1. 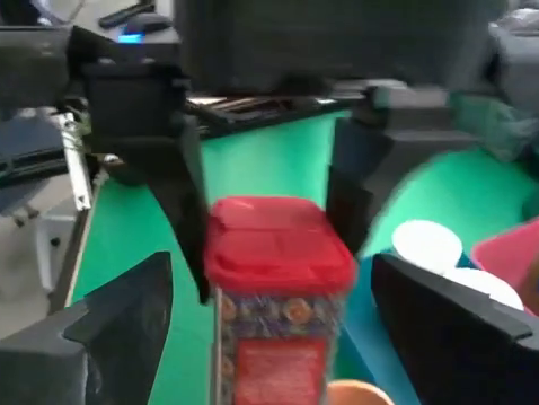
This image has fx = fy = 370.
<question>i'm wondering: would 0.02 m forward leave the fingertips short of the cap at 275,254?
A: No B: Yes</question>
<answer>A</answer>
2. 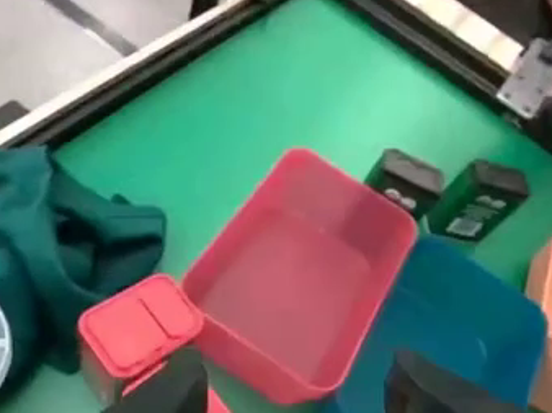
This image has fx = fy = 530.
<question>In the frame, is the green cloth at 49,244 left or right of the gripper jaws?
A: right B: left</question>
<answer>B</answer>
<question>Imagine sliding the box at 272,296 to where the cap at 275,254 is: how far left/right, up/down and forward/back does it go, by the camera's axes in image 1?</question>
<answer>Right by 0.002 m, up by 0.012 m, forward by 0.007 m</answer>
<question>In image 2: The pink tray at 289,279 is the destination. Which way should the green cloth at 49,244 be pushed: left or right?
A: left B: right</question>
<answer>B</answer>
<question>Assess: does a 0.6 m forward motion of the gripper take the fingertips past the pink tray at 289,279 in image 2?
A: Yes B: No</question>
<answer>A</answer>
